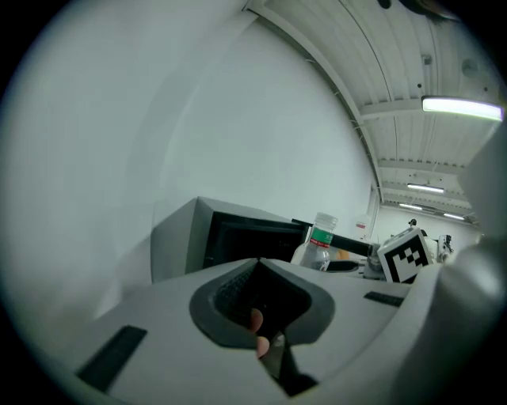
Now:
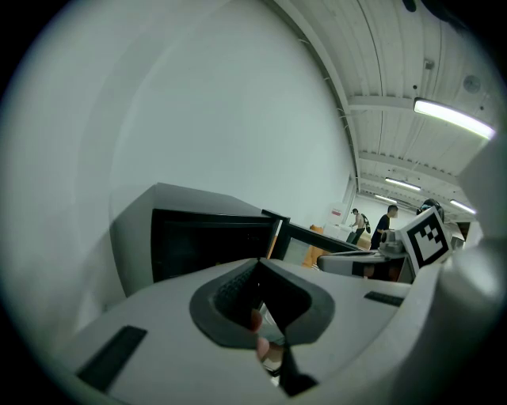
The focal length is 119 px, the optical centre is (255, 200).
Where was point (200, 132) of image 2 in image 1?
[233, 154]
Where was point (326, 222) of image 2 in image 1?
[352, 236]
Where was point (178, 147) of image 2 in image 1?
[215, 166]
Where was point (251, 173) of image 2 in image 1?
[277, 189]
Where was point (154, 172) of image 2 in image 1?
[194, 188]
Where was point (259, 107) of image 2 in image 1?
[280, 130]
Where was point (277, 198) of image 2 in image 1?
[301, 211]
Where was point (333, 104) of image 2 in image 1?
[345, 116]
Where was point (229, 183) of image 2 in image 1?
[258, 197]
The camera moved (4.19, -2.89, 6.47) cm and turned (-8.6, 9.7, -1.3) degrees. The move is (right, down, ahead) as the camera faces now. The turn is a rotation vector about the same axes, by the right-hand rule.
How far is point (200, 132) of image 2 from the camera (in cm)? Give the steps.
Match in image 1: (233, 154)
Lens distortion: too large to triangulate
Depth ≈ 46.6 cm
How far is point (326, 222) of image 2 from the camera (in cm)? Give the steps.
Match in image 1: (352, 236)
Lens distortion: too large to triangulate
Depth ≈ 213.3 cm
